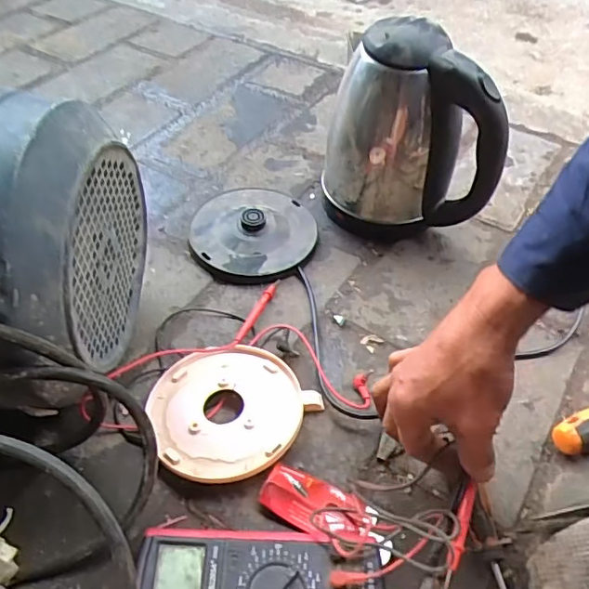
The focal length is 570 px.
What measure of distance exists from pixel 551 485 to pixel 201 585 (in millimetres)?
309

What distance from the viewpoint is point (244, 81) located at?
3.273ft

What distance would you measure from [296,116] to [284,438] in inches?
22.81

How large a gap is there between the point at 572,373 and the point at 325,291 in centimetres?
27.1

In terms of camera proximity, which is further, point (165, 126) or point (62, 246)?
point (165, 126)

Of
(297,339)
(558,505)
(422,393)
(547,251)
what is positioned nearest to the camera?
(547,251)

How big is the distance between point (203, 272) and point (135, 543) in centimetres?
30.1

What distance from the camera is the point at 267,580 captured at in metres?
0.415

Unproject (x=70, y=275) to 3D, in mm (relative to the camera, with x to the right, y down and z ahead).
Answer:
(-158, -13, 403)

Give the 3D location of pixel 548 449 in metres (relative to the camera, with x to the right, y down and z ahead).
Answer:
(0.233, 0.142, 0.525)

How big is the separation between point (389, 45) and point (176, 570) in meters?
0.513

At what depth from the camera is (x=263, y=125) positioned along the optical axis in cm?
89.3

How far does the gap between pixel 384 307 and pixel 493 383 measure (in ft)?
0.875

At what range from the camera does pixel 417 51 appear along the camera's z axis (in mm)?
568

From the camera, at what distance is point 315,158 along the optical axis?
82.5cm

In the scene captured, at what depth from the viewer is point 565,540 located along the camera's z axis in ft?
1.438

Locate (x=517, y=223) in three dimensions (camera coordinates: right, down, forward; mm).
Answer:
(289, -92, 742)

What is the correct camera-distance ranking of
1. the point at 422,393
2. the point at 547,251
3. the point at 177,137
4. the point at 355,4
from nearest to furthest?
the point at 547,251
the point at 422,393
the point at 177,137
the point at 355,4

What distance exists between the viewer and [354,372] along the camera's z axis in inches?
22.50

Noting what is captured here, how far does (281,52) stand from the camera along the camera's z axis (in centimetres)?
107.6

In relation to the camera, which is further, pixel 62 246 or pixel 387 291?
pixel 387 291

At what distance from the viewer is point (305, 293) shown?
2.111 feet

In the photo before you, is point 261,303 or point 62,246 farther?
point 261,303
